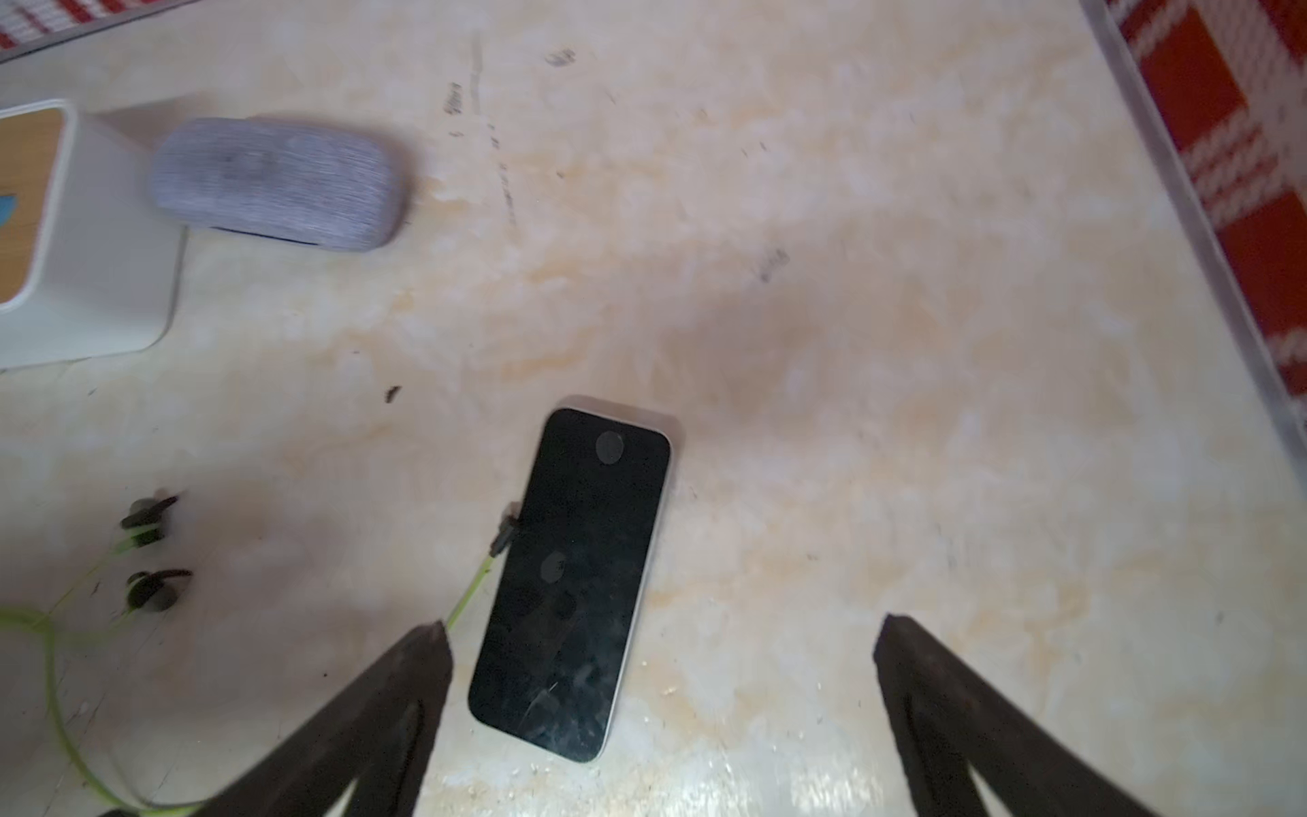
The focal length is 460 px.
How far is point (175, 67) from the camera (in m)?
0.354
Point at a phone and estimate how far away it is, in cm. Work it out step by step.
Pixel: (546, 676)
Endpoints: (504, 564), (638, 601)
Size in the image = sqrt((638 - 504)^2 + (601 - 564)^2) = 139 px
True size: about 7.1 cm
Distance from the camera = focal length * true size / size in the image = 460 * 7.1 / 139 = 23.5 cm
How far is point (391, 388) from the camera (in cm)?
26.9
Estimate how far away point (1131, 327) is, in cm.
22.5
